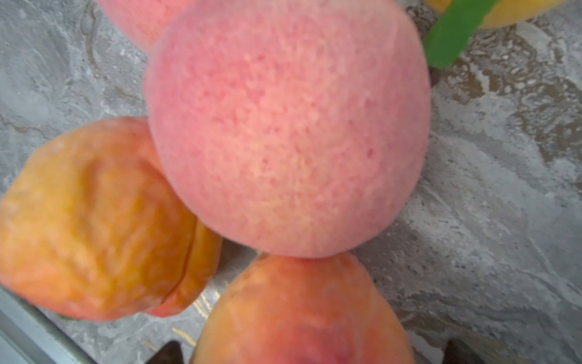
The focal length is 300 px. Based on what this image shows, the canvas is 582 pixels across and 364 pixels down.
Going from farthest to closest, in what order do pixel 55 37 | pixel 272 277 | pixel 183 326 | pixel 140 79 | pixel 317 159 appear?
pixel 55 37 > pixel 140 79 > pixel 183 326 > pixel 272 277 > pixel 317 159

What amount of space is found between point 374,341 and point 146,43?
0.378 ft

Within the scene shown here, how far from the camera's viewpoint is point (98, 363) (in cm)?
15.8

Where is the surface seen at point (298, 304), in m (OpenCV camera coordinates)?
(0.002, 0.027, 0.069)

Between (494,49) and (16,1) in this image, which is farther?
(16,1)

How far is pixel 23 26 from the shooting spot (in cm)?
19.9

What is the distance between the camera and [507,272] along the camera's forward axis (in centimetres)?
10.8

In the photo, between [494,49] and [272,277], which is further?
[494,49]

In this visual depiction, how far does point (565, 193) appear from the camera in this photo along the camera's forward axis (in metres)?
0.105

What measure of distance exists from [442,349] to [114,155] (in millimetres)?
135

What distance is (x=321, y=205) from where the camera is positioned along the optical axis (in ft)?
0.192

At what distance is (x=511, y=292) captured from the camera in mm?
107

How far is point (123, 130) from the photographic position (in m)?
0.103

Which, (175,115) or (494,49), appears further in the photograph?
(494,49)

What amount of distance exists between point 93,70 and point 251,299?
169mm

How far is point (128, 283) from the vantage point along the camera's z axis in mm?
92

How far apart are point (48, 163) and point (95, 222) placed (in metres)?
0.024

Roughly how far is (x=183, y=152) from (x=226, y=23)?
25 millimetres

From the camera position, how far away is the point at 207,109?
0.191 feet

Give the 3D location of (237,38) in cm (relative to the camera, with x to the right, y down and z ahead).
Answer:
(-1.0, -2.5, 5.7)

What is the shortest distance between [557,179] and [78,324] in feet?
0.771

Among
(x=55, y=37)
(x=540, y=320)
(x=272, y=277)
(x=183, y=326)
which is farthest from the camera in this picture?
(x=55, y=37)

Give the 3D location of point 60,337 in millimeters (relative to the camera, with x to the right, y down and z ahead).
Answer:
(-122, 78, 167)
